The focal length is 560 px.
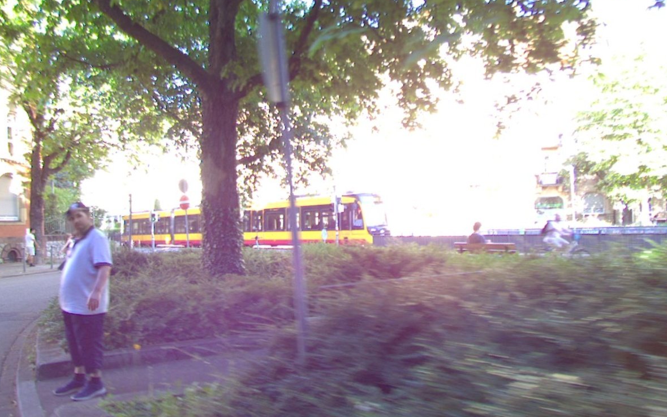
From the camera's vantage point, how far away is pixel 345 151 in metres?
21.0

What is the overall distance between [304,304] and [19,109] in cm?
2851

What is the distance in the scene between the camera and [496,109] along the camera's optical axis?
369 inches

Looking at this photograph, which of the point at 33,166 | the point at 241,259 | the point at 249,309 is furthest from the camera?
the point at 33,166

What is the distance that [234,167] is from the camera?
10180 millimetres

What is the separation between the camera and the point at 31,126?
81.8ft

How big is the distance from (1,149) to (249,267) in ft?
78.6

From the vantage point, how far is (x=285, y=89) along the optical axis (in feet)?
11.5

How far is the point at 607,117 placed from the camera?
37.6 metres

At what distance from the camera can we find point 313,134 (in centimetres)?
1726

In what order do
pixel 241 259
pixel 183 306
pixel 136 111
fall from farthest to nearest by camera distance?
pixel 136 111 > pixel 241 259 > pixel 183 306

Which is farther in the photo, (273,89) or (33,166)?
(33,166)

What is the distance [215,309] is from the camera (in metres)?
6.46

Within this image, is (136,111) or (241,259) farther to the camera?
(136,111)

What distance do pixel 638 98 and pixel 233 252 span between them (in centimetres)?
3486

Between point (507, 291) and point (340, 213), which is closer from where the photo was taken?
point (507, 291)

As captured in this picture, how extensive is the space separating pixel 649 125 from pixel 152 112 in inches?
1208

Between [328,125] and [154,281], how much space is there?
13.6m

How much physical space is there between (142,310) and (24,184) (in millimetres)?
26716

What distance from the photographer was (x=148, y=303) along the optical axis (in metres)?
6.57

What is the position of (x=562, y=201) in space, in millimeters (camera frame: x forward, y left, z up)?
(55619, -22075, 606)

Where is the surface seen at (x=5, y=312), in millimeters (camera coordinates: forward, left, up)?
(11138, 6661, -2053)

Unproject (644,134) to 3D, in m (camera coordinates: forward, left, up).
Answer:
(36.67, -19.63, 4.51)
